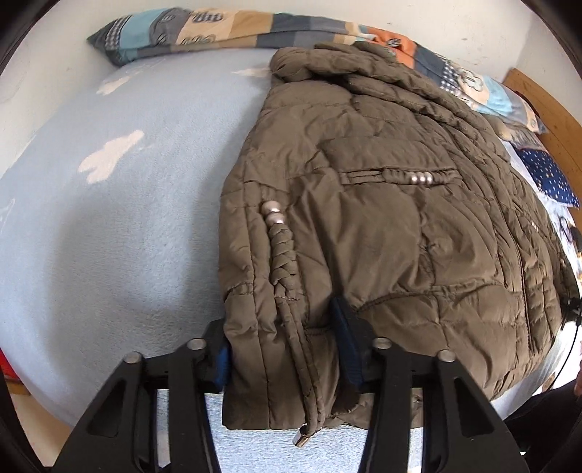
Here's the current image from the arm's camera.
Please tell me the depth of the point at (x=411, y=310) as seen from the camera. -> 3.9 inches.
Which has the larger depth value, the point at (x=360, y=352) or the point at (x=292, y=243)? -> The point at (x=292, y=243).
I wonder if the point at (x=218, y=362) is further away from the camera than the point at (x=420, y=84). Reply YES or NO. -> NO.
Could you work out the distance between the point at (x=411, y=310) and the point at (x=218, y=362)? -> 3.7 inches.
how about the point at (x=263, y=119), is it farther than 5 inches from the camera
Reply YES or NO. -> YES.
